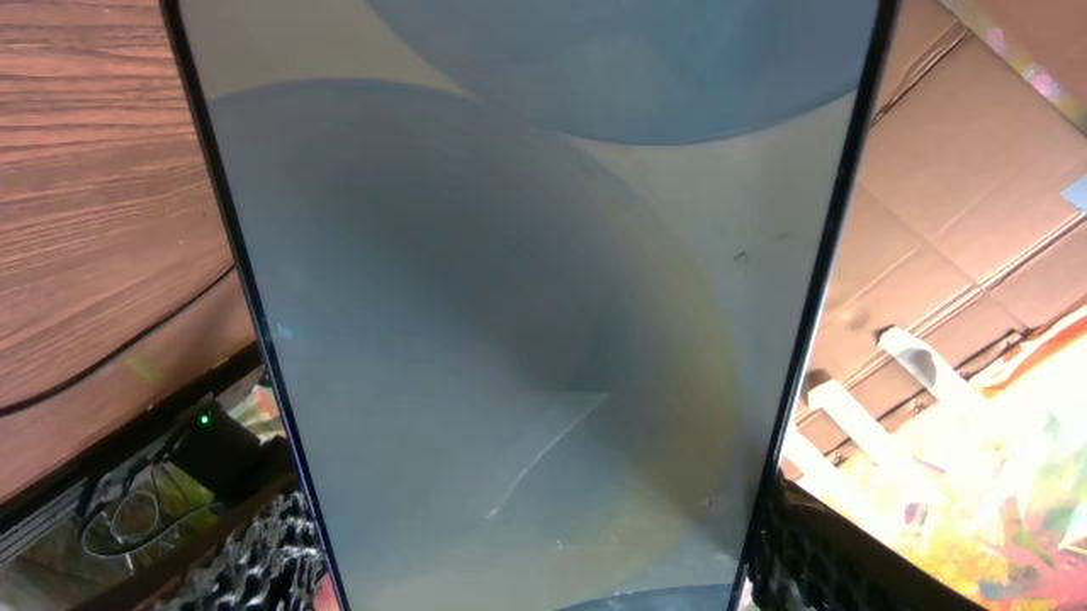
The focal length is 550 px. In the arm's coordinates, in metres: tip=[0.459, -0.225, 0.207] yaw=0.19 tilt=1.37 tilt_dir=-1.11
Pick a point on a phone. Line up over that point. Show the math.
Phone: at (534, 180)
Going straight down, the gripper lands at: (539, 501)
Gap right in the image ≈ 0.040 m
Gap up in the image ≈ 0.025 m
Image right, in the arm's axes = (cos(yaw), sin(yaw)) = (cos(0.19), sin(0.19)) = (0.982, 0.189)
Image up, in the arm's axes = (-sin(yaw), cos(yaw)) = (-0.189, 0.982)
Move = gap right * image right + gap up * image up = 0.040 * (0.982, 0.189) + 0.025 * (-0.189, 0.982) = (0.035, 0.032) m
New position = tip + move = (0.459, -0.225) + (0.035, 0.032) = (0.494, -0.193) m
Length of the move = sqrt(0.035^2 + 0.032^2) = 0.047 m
Lined up already (within 0.02 m)? 0.047 >= 0.02, so no
